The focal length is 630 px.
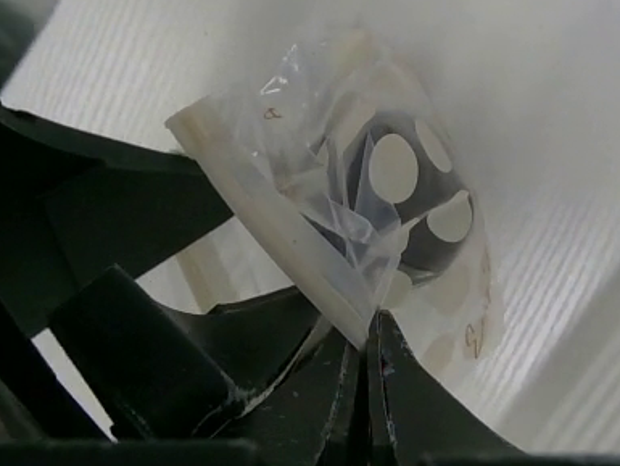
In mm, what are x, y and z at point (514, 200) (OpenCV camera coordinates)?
(82, -13, 245)

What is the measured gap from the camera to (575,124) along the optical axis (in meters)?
0.24

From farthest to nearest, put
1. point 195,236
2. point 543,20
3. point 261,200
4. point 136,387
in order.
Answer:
point 543,20
point 195,236
point 261,200
point 136,387

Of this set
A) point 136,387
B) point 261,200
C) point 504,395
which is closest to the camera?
point 136,387

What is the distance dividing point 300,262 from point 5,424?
6.5cm

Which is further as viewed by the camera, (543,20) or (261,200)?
(543,20)

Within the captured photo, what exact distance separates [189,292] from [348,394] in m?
0.18

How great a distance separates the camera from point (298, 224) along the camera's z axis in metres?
0.14

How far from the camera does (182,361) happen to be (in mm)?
77

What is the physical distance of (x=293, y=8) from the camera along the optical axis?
25.0cm

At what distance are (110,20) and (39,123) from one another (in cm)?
14.2

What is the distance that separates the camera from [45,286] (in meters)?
0.16

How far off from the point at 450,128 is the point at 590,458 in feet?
0.73

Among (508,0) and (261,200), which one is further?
(508,0)

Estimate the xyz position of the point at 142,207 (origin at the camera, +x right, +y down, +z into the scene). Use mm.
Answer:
(-41, -6, 164)

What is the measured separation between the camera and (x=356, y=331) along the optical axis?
0.403 ft

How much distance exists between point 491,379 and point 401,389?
0.581 ft

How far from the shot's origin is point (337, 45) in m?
0.25

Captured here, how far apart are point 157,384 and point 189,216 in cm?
10.9

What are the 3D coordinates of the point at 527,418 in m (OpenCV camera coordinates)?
(0.091, 0.078, 0.255)

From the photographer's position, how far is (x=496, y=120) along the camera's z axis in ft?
0.80

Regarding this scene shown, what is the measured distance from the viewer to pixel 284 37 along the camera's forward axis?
25.2 centimetres

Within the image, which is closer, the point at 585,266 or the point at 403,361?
the point at 403,361
